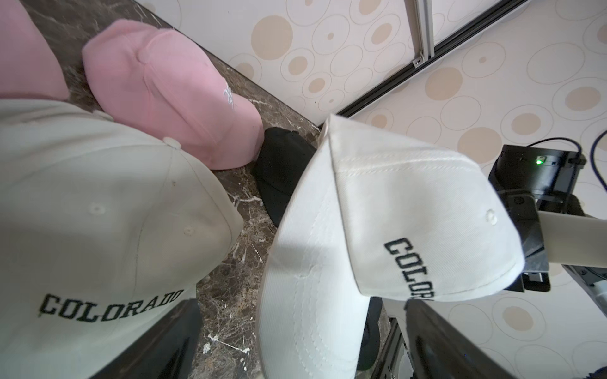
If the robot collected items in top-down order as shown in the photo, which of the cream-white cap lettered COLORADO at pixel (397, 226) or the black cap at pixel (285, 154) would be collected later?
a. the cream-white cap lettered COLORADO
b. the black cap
a

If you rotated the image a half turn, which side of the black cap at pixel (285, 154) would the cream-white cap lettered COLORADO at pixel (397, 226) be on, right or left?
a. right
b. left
b

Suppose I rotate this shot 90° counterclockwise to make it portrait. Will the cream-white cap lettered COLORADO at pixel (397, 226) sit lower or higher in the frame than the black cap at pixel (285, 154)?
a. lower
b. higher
b

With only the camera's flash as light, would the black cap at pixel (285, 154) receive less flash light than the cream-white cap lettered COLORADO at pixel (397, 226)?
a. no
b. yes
b

